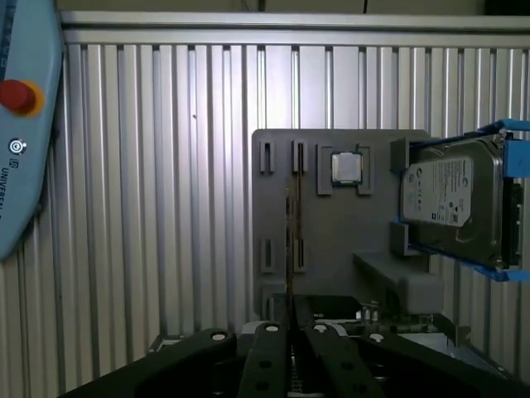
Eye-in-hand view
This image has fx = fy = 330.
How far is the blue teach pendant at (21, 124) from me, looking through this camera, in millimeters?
Approximately 327mm.
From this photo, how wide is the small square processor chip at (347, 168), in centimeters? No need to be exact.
Approximately 3cm.
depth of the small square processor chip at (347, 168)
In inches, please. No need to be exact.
Approximately 14in.
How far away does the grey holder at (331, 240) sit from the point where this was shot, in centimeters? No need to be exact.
Approximately 38cm.
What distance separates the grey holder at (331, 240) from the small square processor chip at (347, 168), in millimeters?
Approximately 84mm.
